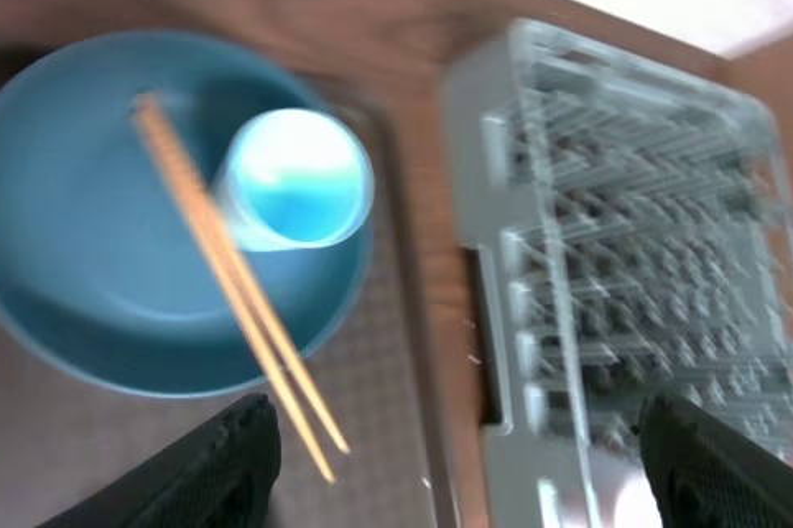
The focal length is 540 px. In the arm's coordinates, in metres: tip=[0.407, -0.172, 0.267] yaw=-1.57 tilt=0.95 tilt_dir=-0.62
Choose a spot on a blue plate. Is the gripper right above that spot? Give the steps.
Blue plate: at (84, 264)
Spot straight below the gripper: (164, 390)
Gap right in the image ≈ -0.039 m
Gap up in the image ≈ 0.065 m
Image right, in the arm's axes = (cos(yaw), sin(yaw)) = (cos(-1.57), sin(-1.57)) = (0.001, -1.000)
Image up, in the arm's axes = (-sin(yaw), cos(yaw)) = (1.000, 0.001)
Move = gap right * image right + gap up * image up = -0.039 * (0.001, -1.000) + 0.065 * (1.000, 0.001) = (0.065, 0.039) m
Goal = tip + move = (0.407, -0.172) + (0.065, 0.039) = (0.472, -0.133) m
Distance to move = sqrt(0.065^2 + 0.039^2) = 0.076 m
Lined up (within 0.02 m)? 0.076 >= 0.02, so no
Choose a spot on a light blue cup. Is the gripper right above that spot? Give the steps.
Light blue cup: at (293, 185)
Spot straight below the gripper: (164, 390)
Gap right in the image ≈ 0.060 m
Gap up in the image ≈ 0.125 m
Image right, in the arm's axes = (cos(yaw), sin(yaw)) = (cos(-1.57), sin(-1.57)) = (0.001, -1.000)
Image up, in the arm's axes = (-sin(yaw), cos(yaw)) = (1.000, 0.001)
Move = gap right * image right + gap up * image up = 0.060 * (0.001, -1.000) + 0.125 * (1.000, 0.001) = (0.125, -0.060) m
Goal = tip + move = (0.407, -0.172) + (0.125, -0.060) = (0.532, -0.232) m
Distance to move = sqrt(0.125^2 + (-0.060)^2) = 0.139 m
Lined up (within 0.02 m)? 0.139 >= 0.02, so no
